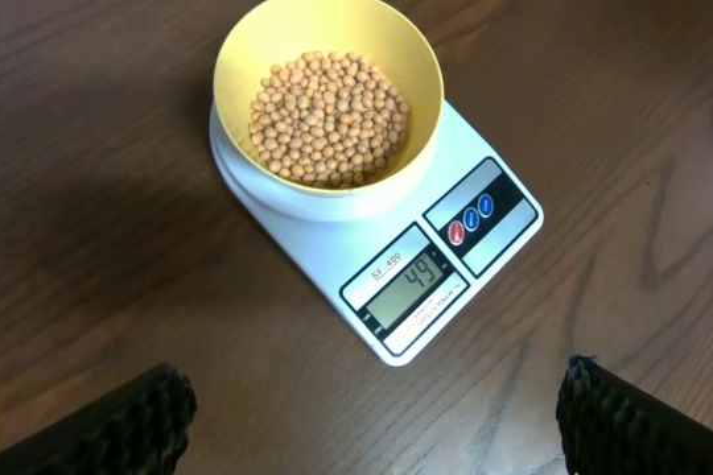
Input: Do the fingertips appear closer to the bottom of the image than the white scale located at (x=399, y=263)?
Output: Yes
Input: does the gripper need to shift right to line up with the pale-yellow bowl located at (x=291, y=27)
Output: No
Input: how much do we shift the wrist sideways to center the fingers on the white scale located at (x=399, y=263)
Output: 1.4cm to the right
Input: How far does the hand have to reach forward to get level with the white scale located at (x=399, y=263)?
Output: 16.4cm
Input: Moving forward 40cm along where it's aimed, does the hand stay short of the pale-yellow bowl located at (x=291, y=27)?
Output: No
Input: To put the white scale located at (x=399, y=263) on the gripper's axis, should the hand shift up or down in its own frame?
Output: Down
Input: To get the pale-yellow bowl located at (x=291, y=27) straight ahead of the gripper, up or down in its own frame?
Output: Up
